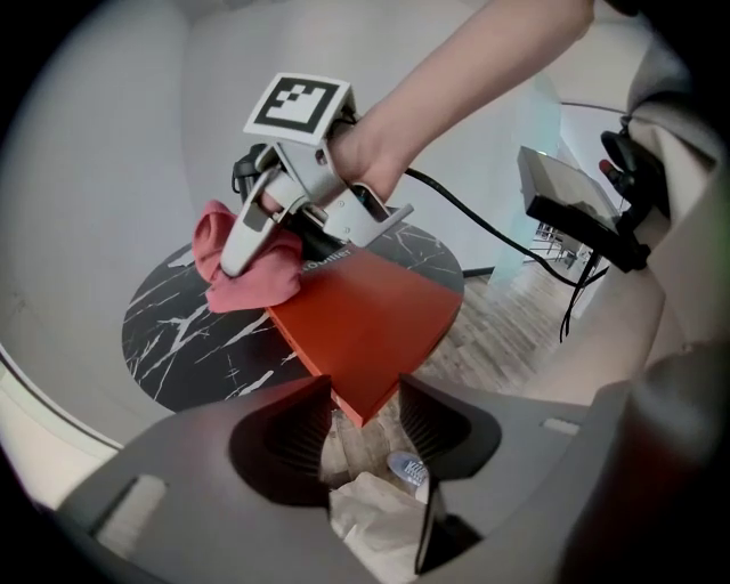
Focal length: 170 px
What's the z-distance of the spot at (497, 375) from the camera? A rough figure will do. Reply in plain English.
Approximately 78cm.
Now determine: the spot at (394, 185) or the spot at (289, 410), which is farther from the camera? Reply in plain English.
The farther one is the spot at (394, 185).
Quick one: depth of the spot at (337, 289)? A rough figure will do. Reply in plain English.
It's roughly 19cm from the lens.
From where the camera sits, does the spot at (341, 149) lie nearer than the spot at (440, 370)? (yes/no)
yes
